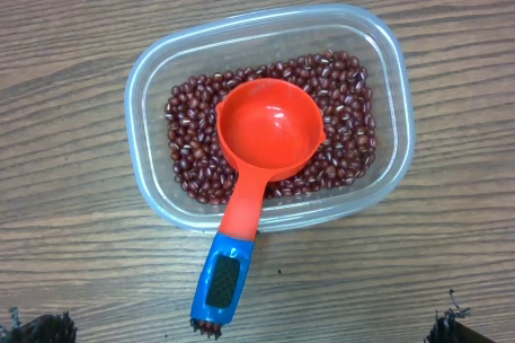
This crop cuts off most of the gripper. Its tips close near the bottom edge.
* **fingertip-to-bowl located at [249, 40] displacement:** left by 3 mm, up by 68 mm and forward by 161 mm
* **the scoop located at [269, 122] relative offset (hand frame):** right by 10 mm, up by 18 mm and forward by 170 mm
